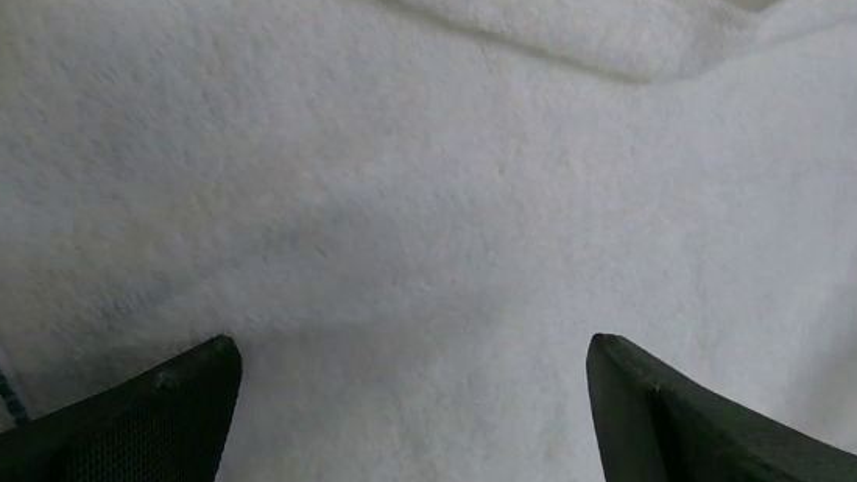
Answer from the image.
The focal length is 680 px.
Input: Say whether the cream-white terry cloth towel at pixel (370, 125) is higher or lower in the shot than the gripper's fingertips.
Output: Higher.
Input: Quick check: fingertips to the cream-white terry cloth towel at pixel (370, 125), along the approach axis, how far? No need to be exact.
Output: Roughly 5 cm.
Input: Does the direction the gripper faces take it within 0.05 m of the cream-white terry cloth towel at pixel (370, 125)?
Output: Yes.
